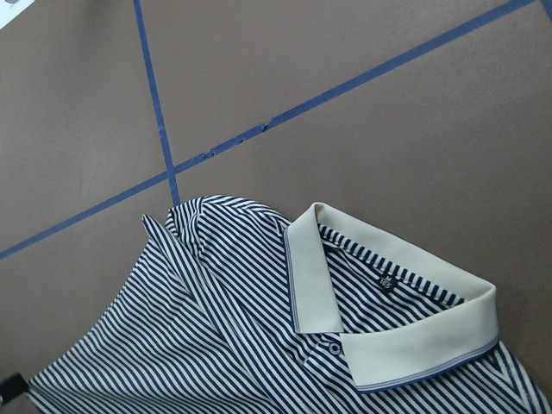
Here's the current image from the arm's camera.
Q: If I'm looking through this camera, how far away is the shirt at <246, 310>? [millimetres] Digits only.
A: 379
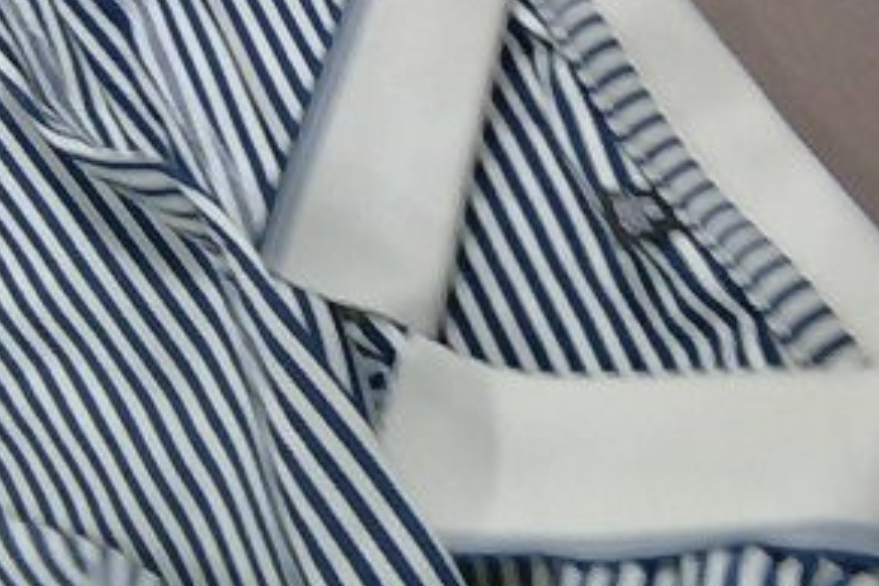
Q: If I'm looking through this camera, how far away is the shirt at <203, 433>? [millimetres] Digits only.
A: 309
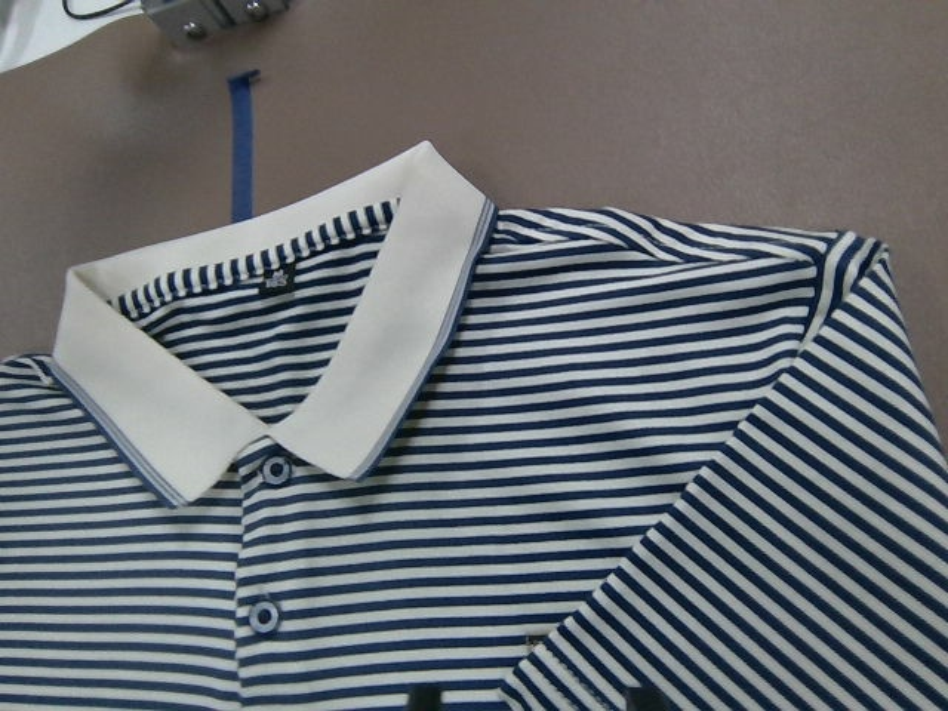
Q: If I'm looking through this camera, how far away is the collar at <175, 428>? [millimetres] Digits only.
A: 262
